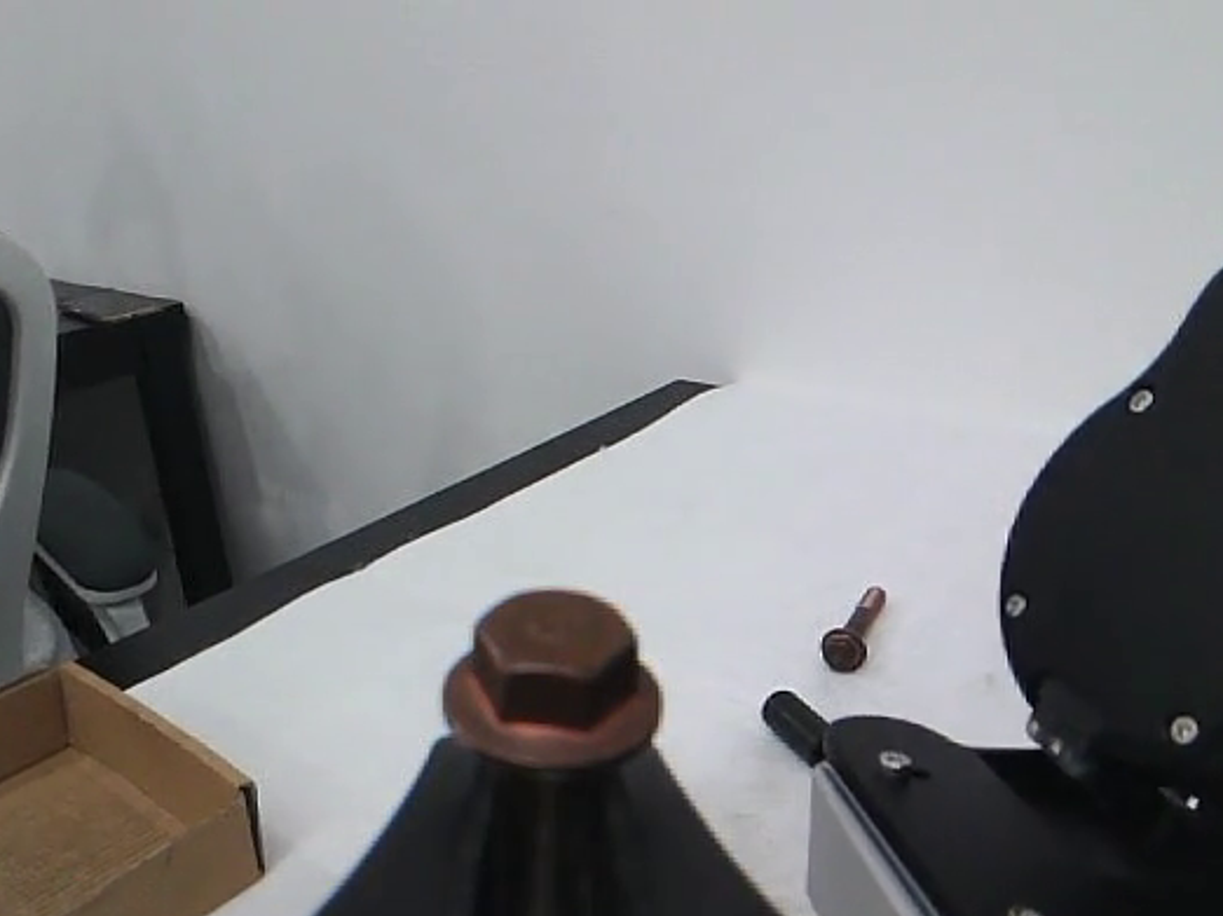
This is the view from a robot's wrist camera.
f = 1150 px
(1) The rusty brown bolt at (556, 692) width (cm)?
Solution: 1.8 centimetres.
(2) Estimate depth: the rusty brown bolt at (556, 692). In cm, please.
Solution: 9.4 centimetres.
